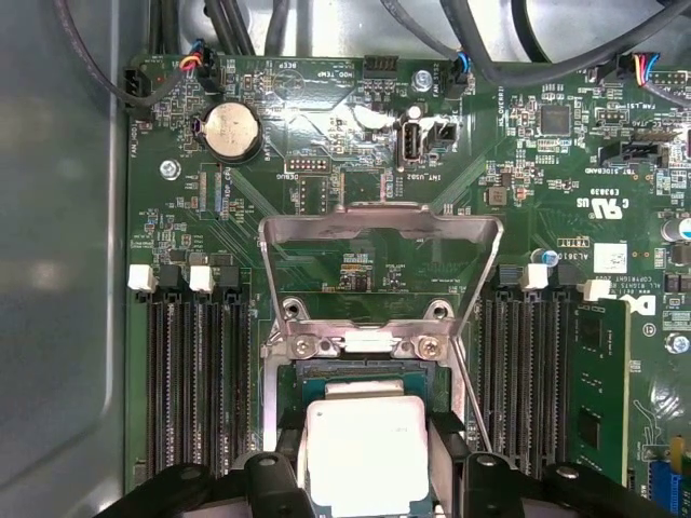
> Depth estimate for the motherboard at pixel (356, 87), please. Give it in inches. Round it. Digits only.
6
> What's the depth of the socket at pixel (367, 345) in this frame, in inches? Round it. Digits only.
6
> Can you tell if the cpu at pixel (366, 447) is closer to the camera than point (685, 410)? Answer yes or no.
yes
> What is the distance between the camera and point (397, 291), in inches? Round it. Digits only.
6
